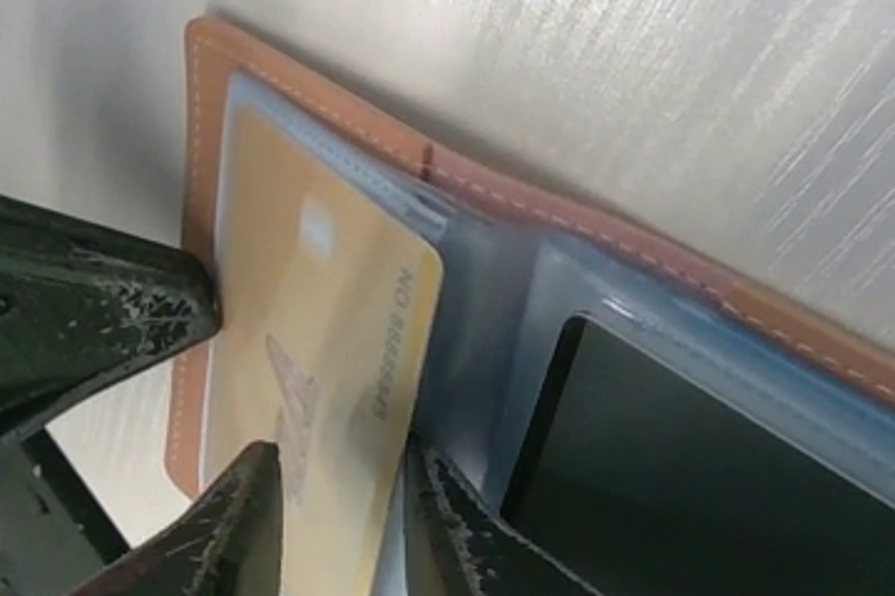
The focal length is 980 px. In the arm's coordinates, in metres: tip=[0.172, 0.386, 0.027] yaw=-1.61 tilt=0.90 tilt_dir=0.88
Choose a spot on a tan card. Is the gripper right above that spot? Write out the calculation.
Tan card: pixel (326, 281)
Spot straight below the gripper: (372, 446)
Error right in the image ≈ -0.012 m
Error up in the image ≈ 0.024 m
Image right, in the arm's axes = (cos(yaw), sin(yaw)) = (cos(-1.61), sin(-1.61)) = (-0.039, -0.999)
Image up, in the arm's axes = (-sin(yaw), cos(yaw)) = (0.999, -0.039)
Move = error right · image right + error up · image up = -0.012 · (-0.039, -0.999) + 0.024 · (0.999, -0.039) = (0.024, 0.011) m
Goal = tip + move = (0.172, 0.386) + (0.024, 0.011) = (0.196, 0.397) m
Distance to move = √(0.024² + 0.011²) = 0.026 m
Lined up (within 0.02 m)? 0.026 ≥ 0.02, so no
